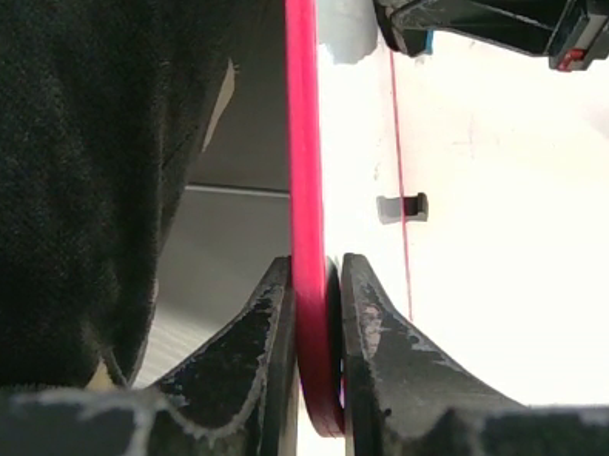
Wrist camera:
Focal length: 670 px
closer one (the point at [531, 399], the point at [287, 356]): point at [287, 356]
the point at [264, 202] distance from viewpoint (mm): 407
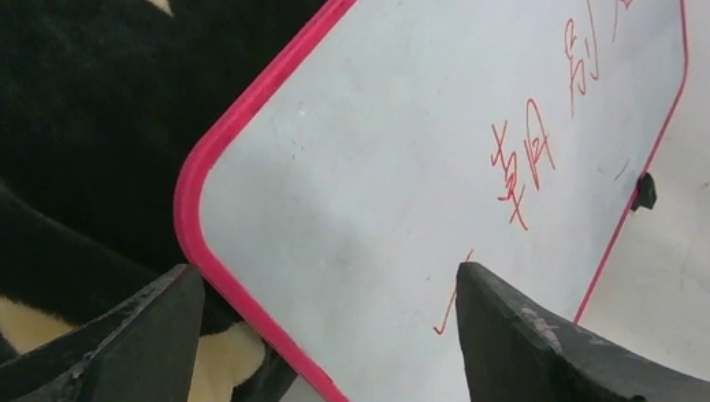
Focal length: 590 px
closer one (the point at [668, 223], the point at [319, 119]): point at [319, 119]
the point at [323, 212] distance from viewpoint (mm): 202
